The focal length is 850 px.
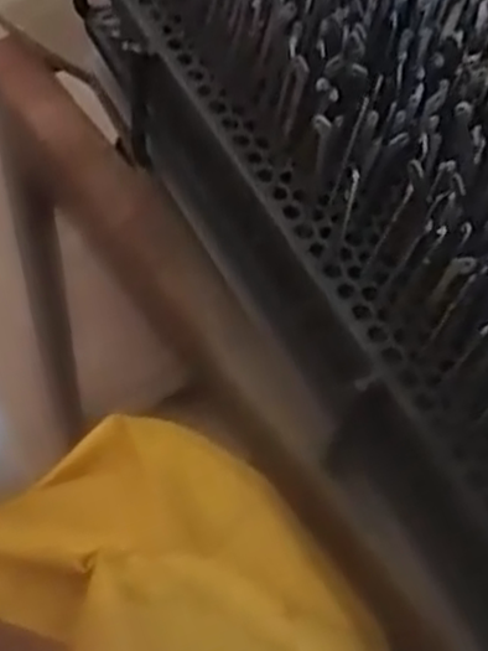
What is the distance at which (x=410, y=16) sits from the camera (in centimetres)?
39.2

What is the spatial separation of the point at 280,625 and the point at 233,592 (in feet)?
0.09

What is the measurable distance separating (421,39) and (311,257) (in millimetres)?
98

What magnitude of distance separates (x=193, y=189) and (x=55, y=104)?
139mm

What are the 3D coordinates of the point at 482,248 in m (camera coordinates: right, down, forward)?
(0.085, -0.026, 0.328)

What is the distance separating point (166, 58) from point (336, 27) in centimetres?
9.4

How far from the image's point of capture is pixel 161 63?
1.444 ft

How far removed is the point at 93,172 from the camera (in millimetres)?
528

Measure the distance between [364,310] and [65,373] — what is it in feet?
1.21

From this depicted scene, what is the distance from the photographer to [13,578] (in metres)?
0.37

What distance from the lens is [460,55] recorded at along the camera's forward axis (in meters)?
0.38

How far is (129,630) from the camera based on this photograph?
34.4cm

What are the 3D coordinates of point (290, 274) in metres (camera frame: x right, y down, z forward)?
(0.020, -0.022, 0.412)

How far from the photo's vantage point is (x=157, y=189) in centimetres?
50.4

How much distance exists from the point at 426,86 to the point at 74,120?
0.26 meters

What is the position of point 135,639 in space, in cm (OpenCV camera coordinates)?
(-4.6, 13.4, 34.4)

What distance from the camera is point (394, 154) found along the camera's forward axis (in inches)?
14.09

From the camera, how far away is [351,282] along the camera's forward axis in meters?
0.37
